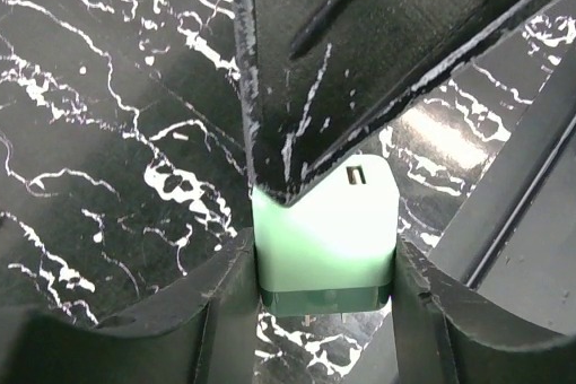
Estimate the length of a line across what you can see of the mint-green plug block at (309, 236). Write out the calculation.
Real span ≈ 3.9 cm
Opposite edges: (255, 240), (395, 230)
Span in the image = √((395 - 255)² + (240 - 230)²) = 140 px
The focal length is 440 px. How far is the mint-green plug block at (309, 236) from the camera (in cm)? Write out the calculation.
Depth = focal length · real span / span in the image = 440 · 3.9 / 140 = 12.3 cm
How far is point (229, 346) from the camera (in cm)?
9.1
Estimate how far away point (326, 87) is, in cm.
9.2
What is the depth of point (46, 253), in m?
0.300
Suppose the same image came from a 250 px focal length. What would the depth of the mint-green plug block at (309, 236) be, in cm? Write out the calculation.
Depth = focal length · real span / span in the image = 250 · 3.9 / 140 = 7.0 cm
